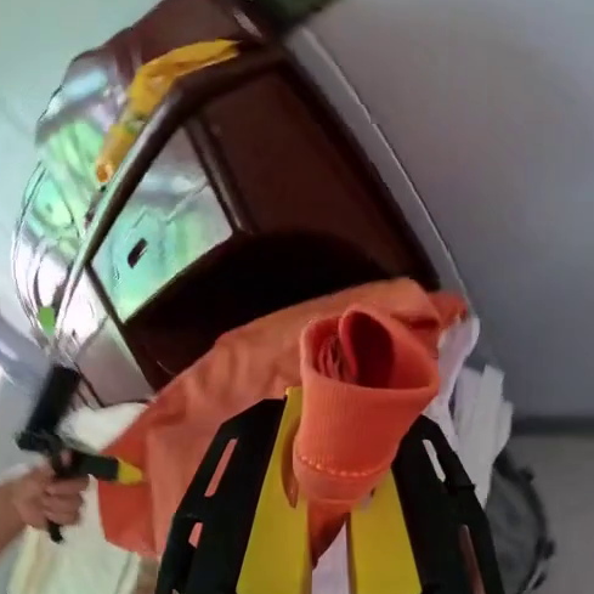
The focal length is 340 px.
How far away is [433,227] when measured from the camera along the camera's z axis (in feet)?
1.382

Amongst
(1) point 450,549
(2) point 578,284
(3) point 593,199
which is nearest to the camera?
(1) point 450,549

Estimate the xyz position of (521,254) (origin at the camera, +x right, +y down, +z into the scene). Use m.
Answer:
(0.291, -0.074, 0.401)

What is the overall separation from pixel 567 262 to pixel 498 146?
18.4 cm

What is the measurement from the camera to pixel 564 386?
0.488 m

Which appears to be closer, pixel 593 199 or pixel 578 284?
pixel 593 199

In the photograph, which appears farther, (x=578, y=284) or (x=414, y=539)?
(x=578, y=284)

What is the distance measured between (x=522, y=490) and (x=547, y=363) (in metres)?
0.232

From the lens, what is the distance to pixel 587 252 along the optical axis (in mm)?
353

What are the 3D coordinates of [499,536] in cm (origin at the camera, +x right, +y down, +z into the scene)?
(36.9, 40.4, 43.3)

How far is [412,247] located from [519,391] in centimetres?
37.3

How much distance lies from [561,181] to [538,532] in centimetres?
55.5

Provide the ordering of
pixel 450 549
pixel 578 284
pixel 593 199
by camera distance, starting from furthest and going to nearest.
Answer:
1. pixel 578 284
2. pixel 593 199
3. pixel 450 549

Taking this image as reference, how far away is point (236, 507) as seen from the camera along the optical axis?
6.7cm

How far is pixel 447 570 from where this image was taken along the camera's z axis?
0.048 m

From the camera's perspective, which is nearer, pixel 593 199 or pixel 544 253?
pixel 593 199

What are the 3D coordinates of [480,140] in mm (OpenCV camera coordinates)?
(191, -185, 337)

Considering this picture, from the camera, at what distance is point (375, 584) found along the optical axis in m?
0.047

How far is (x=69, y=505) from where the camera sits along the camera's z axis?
27.8 cm

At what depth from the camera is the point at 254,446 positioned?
8.7 centimetres

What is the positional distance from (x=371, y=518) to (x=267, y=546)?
0.024m

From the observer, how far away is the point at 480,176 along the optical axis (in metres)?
0.360

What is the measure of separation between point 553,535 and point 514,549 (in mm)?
89
